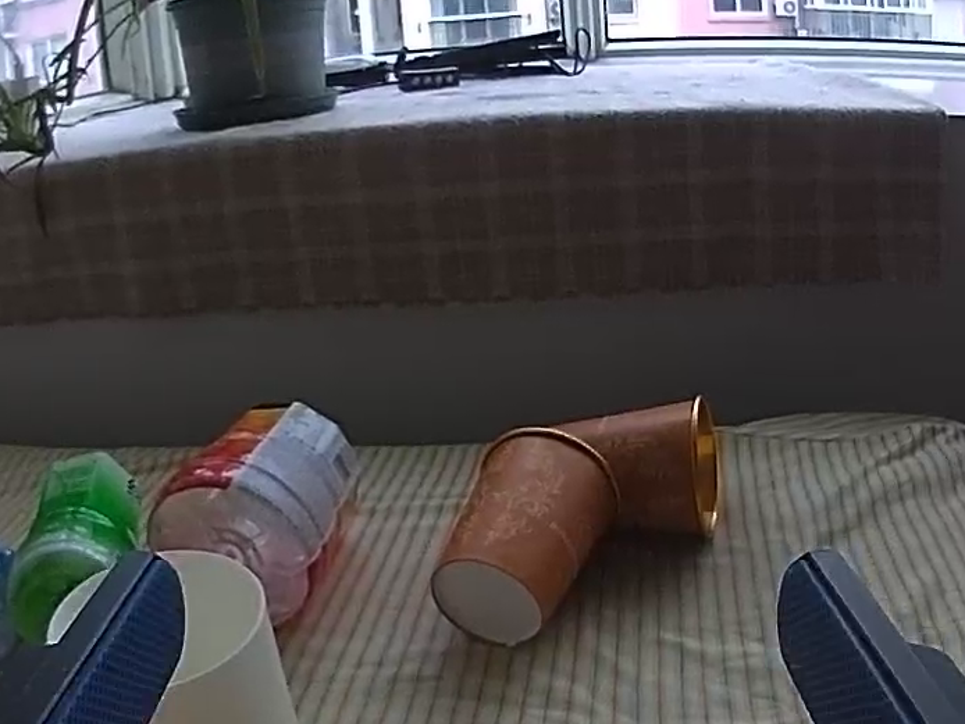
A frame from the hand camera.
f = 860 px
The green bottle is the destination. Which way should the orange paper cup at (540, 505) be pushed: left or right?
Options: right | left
left
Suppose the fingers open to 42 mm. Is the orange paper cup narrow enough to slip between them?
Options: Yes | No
No
